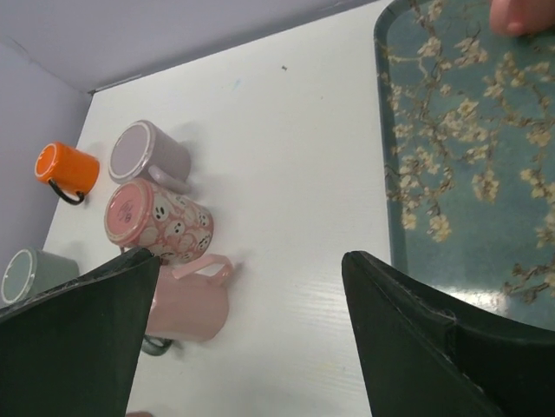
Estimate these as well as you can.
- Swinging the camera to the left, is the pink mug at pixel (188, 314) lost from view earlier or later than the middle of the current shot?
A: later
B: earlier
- A
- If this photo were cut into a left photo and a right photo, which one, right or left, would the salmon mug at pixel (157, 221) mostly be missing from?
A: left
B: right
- B
